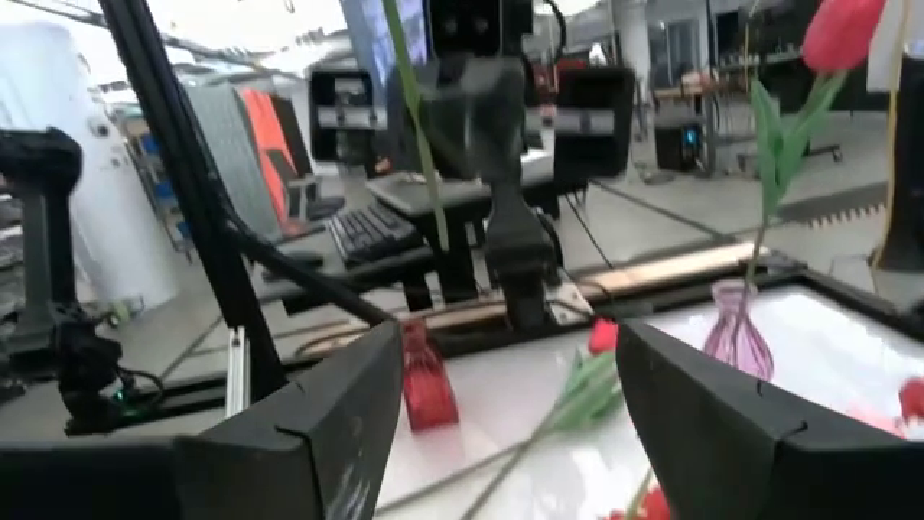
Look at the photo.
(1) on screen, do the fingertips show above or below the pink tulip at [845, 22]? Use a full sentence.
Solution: In the frame, the fingertips are below the pink tulip at [845, 22].
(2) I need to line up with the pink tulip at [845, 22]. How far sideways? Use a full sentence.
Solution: The left/right gap between the gripper fingers and the pink tulip at [845, 22] measures 21.0 centimetres right.
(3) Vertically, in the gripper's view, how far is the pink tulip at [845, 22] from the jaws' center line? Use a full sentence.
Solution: The up/down move of the end effector in its own frame that lines it up with the pink tulip at [845, 22] is 9.2 centimetres up.
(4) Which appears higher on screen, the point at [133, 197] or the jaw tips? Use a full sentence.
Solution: The point at [133, 197] is higher in the image.
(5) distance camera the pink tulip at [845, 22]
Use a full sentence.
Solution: The camera sees the pink tulip at [845, 22] at a depth of 27.1 centimetres.
